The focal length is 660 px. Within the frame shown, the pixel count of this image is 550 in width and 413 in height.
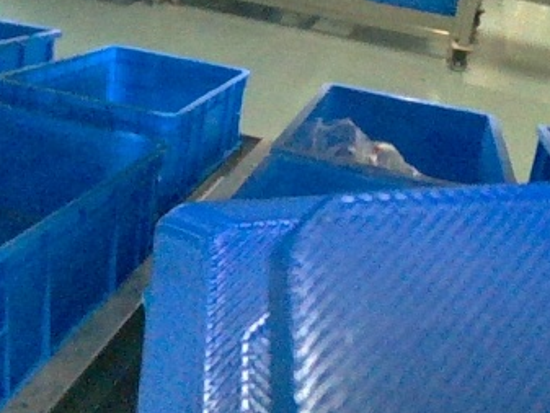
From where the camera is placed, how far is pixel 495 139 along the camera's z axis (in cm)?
111.7

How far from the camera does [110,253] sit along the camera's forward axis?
79.0 centimetres

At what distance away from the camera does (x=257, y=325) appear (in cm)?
8.4

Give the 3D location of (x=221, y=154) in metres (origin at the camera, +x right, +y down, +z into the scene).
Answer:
(-0.104, -0.104, 1.294)

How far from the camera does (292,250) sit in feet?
0.276

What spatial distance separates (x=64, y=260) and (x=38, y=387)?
0.125 meters

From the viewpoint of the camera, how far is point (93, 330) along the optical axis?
2.403ft

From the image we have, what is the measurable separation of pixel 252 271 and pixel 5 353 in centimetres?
59.1

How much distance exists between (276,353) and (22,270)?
0.573 m

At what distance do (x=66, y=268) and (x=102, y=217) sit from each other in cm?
7.9

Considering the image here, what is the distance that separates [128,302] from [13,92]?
45.2 cm

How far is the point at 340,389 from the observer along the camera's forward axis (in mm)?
78

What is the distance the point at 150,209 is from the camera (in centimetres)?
87.6

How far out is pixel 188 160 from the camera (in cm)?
110.4

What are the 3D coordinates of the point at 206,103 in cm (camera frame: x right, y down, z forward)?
(-11.6, -17.7, 112.0)

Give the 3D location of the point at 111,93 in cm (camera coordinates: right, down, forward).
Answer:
(-34.7, -24.3, 141.1)

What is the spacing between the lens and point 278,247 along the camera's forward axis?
0.086 meters
